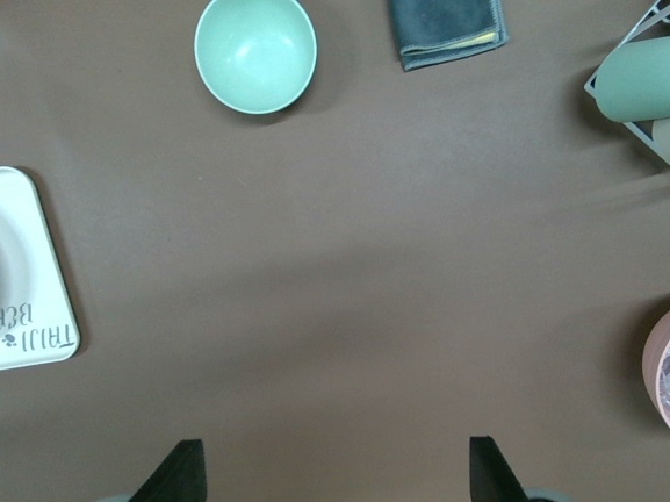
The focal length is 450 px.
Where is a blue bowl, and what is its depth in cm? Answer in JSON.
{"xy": [256, 45], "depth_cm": 52.5}
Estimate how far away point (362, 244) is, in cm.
57.5
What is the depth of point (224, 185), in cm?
57.1
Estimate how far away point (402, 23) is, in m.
0.513
